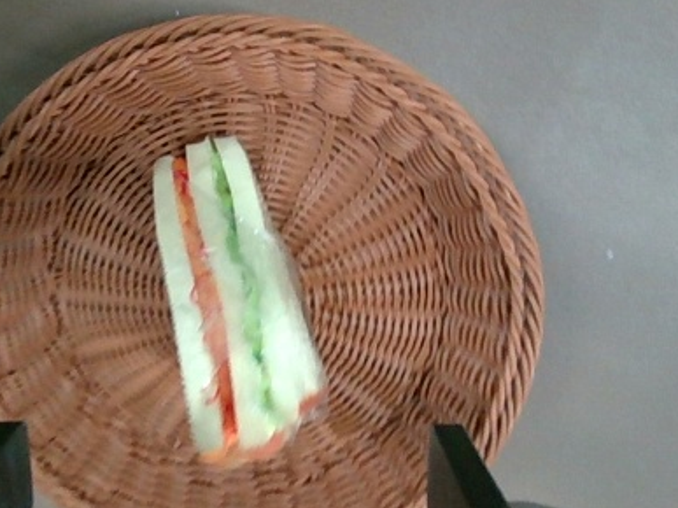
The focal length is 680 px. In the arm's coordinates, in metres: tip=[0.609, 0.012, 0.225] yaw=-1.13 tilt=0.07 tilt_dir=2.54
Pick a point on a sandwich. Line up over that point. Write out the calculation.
Sandwich: at (251, 368)
Going straight down, the gripper lands at: (276, 268)
Error right in the picture ≈ -0.008 m
Error up in the picture ≈ -0.033 m
Picture right, in the arm's axes = (cos(yaw), sin(yaw)) = (cos(-1.13), sin(-1.13)) = (0.427, -0.904)
Picture up, in the arm's axes = (-sin(yaw), cos(yaw)) = (0.904, 0.427)
Move = error right · picture right + error up · picture up = -0.008 · (0.427, -0.904) + (-0.033) · (0.904, 0.427) = (-0.033, -0.007) m
Goal = tip + move = (0.609, 0.012) + (-0.033, -0.007) = (0.576, 0.005) m
Length of the move = √((-0.033)² + (-0.007)²) = 0.034 m
Lined up before the move (within 0.02 m)? 0.034 ≥ 0.02, so no
